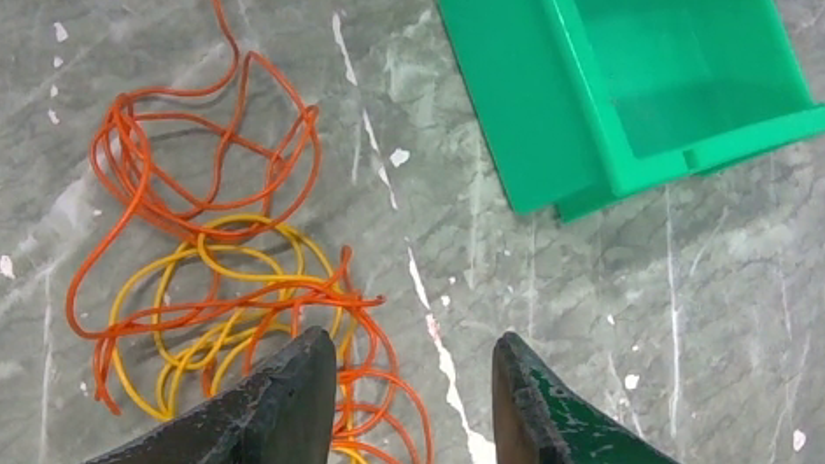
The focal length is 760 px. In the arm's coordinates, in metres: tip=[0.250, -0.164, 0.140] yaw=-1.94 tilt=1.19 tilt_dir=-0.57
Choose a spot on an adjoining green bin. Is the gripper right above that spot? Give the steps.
Adjoining green bin: pixel (606, 6)
Going straight down, the gripper lands at: (256, 383)
Error right in the picture ≈ 0.154 m
Error up in the picture ≈ 0.188 m
Picture right, in the arm's axes = (cos(yaw), sin(yaw)) = (cos(-1.94), sin(-1.94)) = (-0.361, -0.933)
Picture up, in the arm's axes = (-sin(yaw), cos(yaw)) = (0.933, -0.361)
Move = error right · picture right + error up · picture up = 0.154 · (-0.361, -0.933) + 0.188 · (0.933, -0.361) = (0.120, -0.212) m
New position = tip + move = (0.250, -0.164) + (0.120, -0.212) = (0.370, -0.376) m
Distance to move = √(0.120² + (-0.212)²) = 0.244 m
Lined up (within 0.02 m)? 0.244 ≥ 0.02, so no
